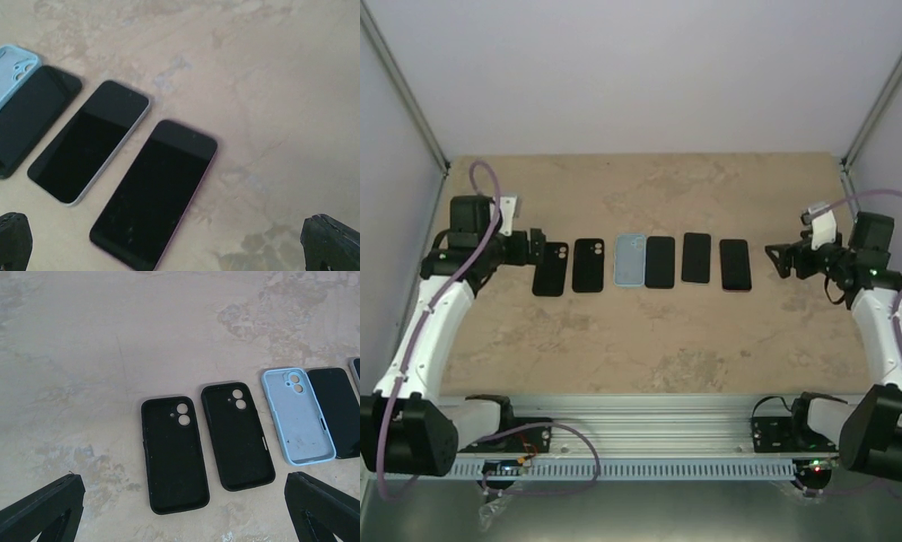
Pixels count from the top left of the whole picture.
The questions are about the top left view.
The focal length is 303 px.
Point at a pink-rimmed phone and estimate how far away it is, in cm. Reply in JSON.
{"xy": [154, 194], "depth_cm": 28.8}
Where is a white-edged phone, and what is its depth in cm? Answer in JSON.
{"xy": [88, 141], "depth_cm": 32.6}
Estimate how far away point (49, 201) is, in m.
0.305
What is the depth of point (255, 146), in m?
0.311
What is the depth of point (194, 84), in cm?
36.0
